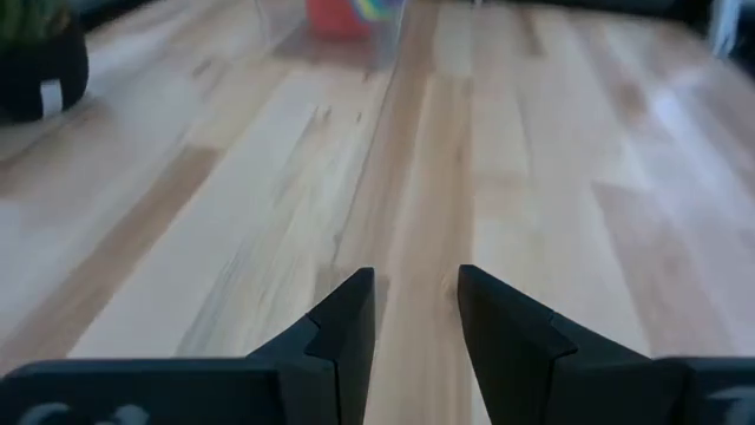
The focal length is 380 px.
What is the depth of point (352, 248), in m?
0.219
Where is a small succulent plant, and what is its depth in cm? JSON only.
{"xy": [35, 19], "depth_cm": 23.8}
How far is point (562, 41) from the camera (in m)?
0.485
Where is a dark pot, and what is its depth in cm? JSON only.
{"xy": [43, 66], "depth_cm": 25.6}
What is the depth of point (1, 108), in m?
0.259
